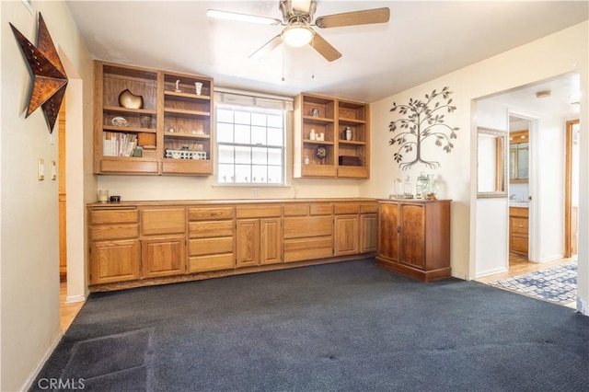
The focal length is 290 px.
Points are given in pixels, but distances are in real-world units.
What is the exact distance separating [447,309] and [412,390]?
133 centimetres

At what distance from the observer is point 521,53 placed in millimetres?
2979

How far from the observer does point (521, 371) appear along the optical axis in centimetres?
175

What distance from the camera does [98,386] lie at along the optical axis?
5.31ft

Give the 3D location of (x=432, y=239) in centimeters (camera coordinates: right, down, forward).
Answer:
(168, 53, 355)

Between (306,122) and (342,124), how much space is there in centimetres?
71

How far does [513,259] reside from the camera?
4.65 m

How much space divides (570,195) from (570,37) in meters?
3.28

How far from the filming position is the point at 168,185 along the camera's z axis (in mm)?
3934

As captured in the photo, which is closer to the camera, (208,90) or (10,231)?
(10,231)

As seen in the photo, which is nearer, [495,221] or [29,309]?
[29,309]

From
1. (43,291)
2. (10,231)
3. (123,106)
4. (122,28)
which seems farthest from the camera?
(123,106)

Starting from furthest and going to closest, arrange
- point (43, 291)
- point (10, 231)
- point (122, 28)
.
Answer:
point (122, 28) > point (43, 291) > point (10, 231)

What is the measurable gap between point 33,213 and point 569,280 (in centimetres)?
531

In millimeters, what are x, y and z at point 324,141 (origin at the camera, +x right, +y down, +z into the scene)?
(478, -875, 4641)

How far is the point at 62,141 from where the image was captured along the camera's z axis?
3.32 meters

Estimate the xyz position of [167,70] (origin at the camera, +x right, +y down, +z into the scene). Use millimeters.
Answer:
(-1576, -1564, 3617)

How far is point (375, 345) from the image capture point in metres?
2.04

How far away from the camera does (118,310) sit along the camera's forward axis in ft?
8.69

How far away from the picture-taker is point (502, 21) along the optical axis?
2.51 meters

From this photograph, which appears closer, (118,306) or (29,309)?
(29,309)

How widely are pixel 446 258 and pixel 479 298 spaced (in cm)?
79

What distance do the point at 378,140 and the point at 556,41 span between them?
2.45 metres
